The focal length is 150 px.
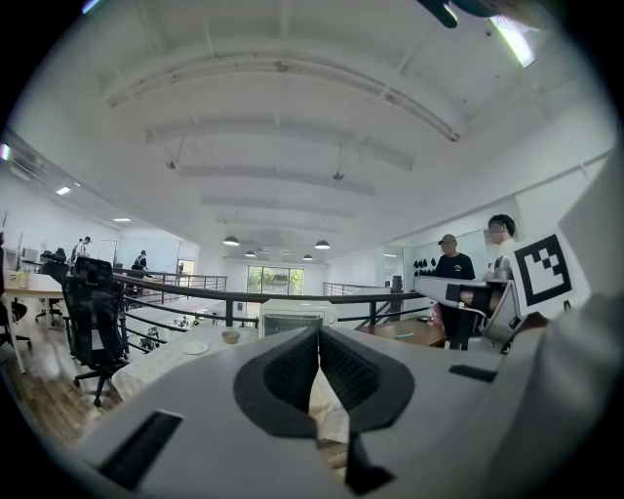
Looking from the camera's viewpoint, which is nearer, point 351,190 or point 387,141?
point 387,141

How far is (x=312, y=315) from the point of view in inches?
29.55

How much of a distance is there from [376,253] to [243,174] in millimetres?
4303

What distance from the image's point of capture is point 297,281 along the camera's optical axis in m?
7.06

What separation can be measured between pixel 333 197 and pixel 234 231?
15.111ft

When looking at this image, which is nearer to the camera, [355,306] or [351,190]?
[355,306]

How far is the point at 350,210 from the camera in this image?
4855mm

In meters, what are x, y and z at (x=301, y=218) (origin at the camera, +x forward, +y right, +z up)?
(5.434, -0.480, 1.223)

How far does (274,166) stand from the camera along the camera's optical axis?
10.152ft

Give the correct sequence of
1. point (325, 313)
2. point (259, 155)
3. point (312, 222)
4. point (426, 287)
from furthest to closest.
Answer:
1. point (312, 222)
2. point (259, 155)
3. point (325, 313)
4. point (426, 287)

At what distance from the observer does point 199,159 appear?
8.326 ft

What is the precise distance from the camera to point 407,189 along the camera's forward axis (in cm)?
290.2

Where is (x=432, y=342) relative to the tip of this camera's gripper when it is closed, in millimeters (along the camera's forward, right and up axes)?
(641, 803, -578)

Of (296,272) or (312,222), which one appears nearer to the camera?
(312,222)

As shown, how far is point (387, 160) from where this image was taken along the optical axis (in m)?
2.41

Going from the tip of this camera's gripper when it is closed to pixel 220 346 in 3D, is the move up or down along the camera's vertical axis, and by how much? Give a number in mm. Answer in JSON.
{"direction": "down", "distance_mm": 491}

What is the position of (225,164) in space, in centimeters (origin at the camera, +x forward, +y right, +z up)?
(286.1, -209.5, 206.0)

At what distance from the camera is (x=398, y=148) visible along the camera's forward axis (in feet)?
7.36

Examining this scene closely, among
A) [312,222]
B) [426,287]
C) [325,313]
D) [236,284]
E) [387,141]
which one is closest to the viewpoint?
[426,287]

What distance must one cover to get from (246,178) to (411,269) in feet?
19.22

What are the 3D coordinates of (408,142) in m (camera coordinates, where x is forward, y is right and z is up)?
(2.050, 1.707, 1.987)

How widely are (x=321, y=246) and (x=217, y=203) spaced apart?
3691 mm

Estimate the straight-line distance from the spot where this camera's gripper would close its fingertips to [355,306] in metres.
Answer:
3.08

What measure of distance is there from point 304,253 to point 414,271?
4.82 m

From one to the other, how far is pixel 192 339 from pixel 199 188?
468.6cm

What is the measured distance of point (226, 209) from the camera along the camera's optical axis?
4526mm

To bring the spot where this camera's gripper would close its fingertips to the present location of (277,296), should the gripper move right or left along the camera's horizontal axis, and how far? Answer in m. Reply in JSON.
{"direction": "left", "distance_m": 0.329}
